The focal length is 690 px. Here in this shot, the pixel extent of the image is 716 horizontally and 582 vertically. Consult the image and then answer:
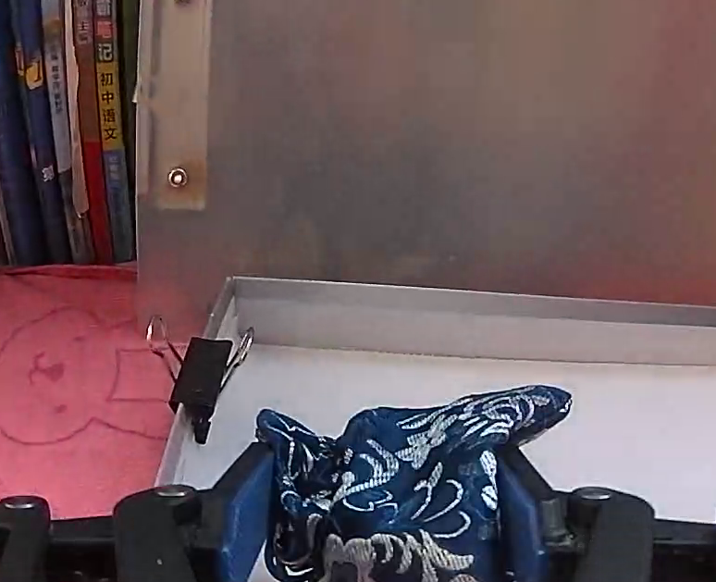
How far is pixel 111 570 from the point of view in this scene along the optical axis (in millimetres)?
91

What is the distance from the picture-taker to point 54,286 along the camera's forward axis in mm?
309

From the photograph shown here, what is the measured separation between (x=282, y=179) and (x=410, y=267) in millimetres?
67

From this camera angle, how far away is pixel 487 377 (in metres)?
0.277

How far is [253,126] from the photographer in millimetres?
273

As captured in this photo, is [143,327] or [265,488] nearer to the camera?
[265,488]

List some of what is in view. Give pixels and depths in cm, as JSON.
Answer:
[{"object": "dark blue patterned cloth pouch", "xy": [405, 504], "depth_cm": 12.3}, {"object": "black binder clip", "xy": [200, 369], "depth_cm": 22.8}, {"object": "open silver box", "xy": [505, 324], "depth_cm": 27.5}, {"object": "raised lid", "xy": [478, 86], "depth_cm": 27.6}]

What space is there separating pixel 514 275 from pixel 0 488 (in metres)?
0.230

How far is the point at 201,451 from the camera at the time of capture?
22.4 cm

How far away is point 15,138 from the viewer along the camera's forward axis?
283 millimetres

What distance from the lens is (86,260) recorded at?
321mm

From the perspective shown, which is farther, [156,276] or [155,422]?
[156,276]

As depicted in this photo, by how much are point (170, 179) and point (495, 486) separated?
7.74 inches

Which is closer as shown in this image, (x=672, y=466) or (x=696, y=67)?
(x=672, y=466)

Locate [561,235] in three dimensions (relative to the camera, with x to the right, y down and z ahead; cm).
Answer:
(9.0, -2.5, 29.8)

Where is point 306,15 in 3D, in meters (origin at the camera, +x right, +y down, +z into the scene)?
(-0.021, -0.110, 0.262)

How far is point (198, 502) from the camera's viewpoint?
10.5 cm

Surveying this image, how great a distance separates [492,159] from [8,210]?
0.737ft
